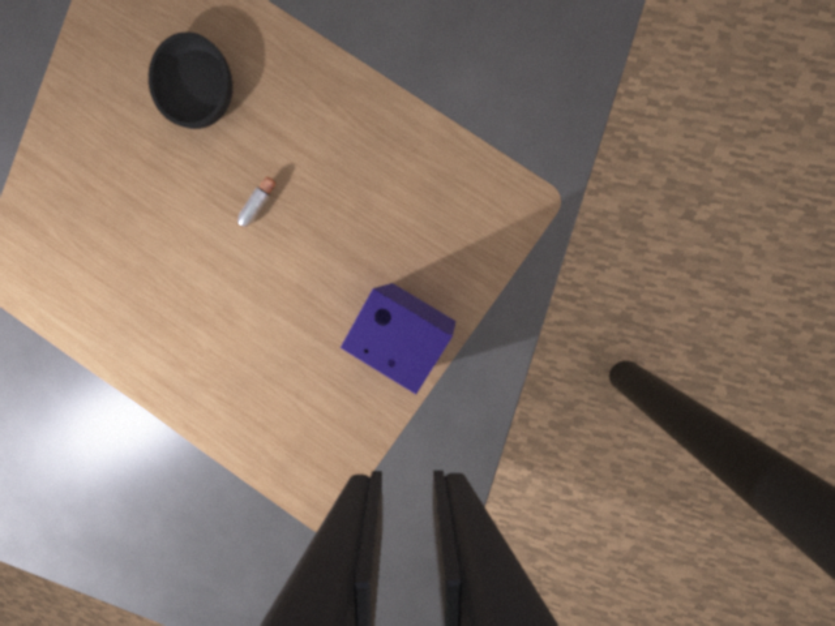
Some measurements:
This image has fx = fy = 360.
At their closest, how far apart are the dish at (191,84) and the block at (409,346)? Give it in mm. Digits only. 222
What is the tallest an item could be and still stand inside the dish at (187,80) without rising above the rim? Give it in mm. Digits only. 13
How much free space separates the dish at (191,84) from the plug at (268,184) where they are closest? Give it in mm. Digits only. 68
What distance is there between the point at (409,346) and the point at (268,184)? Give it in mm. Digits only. 208
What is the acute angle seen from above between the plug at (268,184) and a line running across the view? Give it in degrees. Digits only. 51
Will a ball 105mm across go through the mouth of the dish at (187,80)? No
